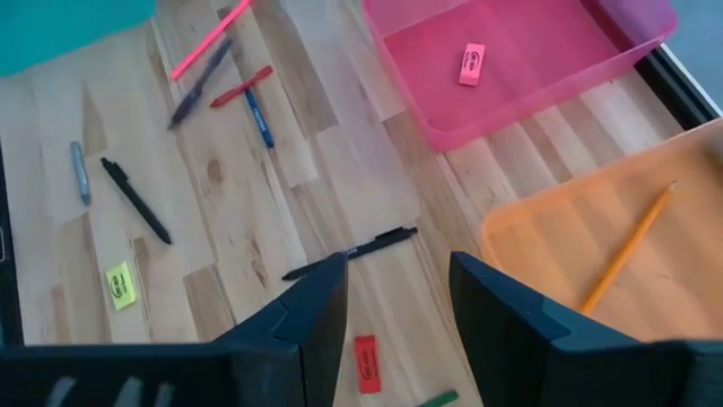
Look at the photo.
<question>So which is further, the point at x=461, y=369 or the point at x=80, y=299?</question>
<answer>The point at x=80, y=299</answer>
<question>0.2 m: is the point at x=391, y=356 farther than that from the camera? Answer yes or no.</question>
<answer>Yes</answer>
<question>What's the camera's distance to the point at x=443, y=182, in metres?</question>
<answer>0.387 m</answer>
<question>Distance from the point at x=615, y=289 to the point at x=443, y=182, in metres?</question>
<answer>0.190 m</answer>
